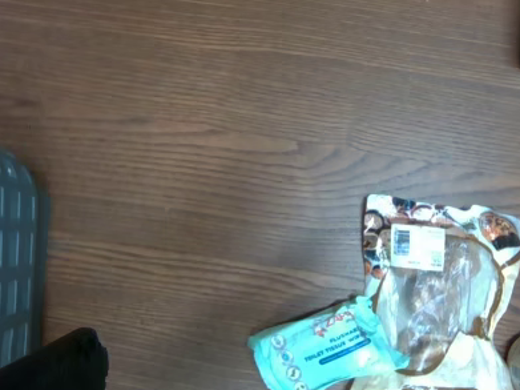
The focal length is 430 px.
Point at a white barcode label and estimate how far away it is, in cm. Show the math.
Position in the image: (418, 241)
Edge pixels: (391, 246), (443, 249)
Size in the image = √((443 - 391)² + (249 - 246)²) = 52 px
Actual size ≈ 4.7 cm
Distance from the camera = focal length × actual size / size in the image = 430 × 4.7 / 52 = 38.9 cm
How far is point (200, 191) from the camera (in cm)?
41.2
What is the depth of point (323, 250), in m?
0.415
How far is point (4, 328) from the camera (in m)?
0.324
